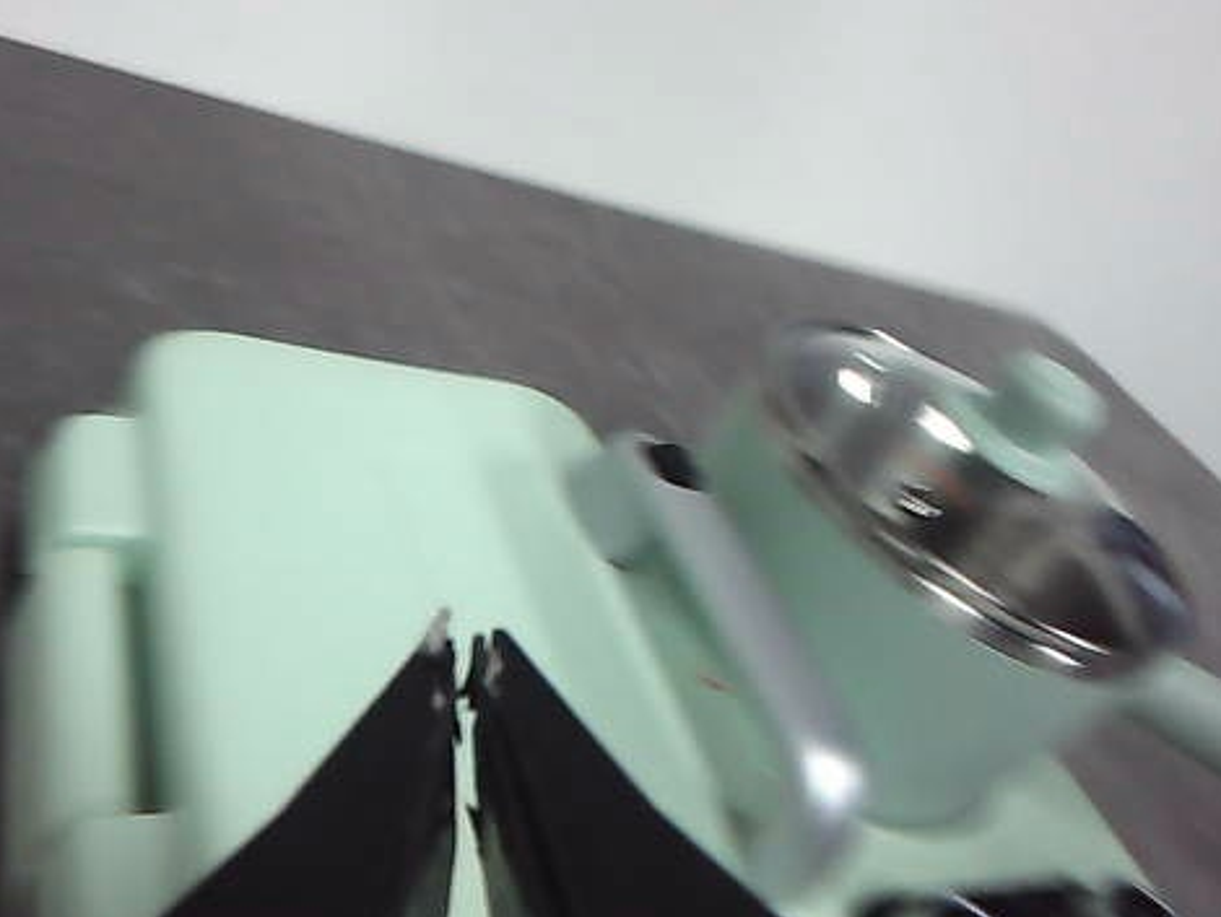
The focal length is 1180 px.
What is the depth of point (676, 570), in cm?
33.2
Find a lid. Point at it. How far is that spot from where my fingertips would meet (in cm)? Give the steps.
Where the fingertips would meet: at (475, 671), depth ≈ 12.3 cm
Lid: at (957, 476), depth ≈ 37.6 cm
Forward = object depth - fingertip depth = 37.6 - 12.3 = 25.3 cm
Right of the fingertips ≈ 15.5 cm
Down from the fingertips ≈ -0.2 cm
Total distance = √(forward² + right² + down²) = √(25.3² + 15.5² + (-0.2)²) = 29.7 cm
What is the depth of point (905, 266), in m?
1.012
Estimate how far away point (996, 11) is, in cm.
87.0
